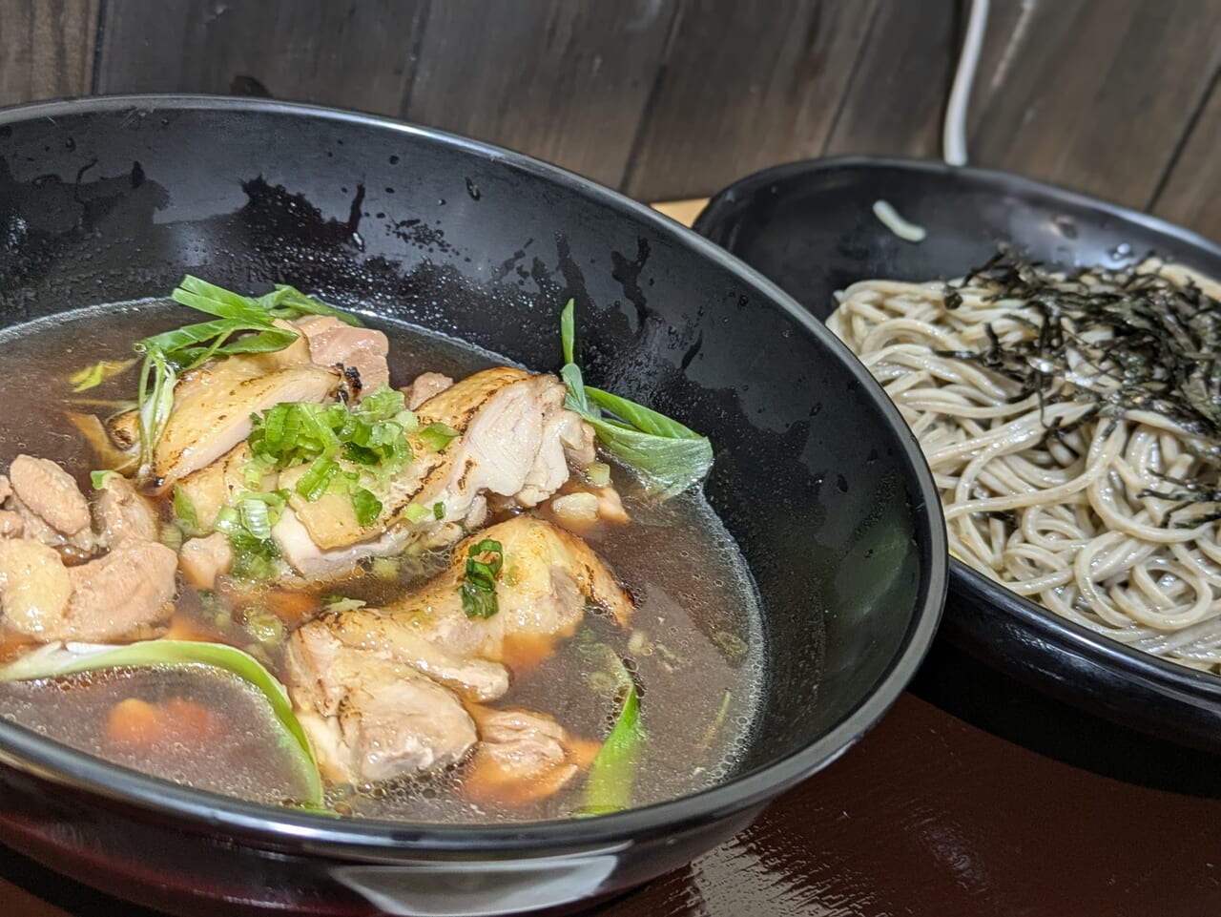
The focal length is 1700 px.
[INFO] the chopped green onion seen at 635,428 / the chicken meat chunk seen at 501,637 distance: 7.8 cm
[INFO] lens-to-chopped green onion seen at 635,428 distance: 39.2 cm
